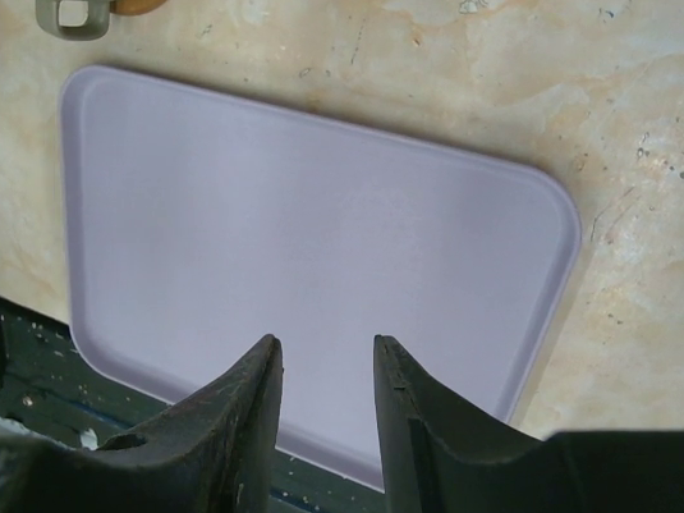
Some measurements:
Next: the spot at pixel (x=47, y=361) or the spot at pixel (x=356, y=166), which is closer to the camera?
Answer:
spot at pixel (x=356, y=166)
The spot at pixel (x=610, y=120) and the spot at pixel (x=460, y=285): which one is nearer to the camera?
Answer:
spot at pixel (x=610, y=120)
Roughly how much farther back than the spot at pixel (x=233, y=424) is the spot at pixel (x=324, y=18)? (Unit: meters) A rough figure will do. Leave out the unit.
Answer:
0.17
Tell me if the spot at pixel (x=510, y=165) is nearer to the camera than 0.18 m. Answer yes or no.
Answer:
No.
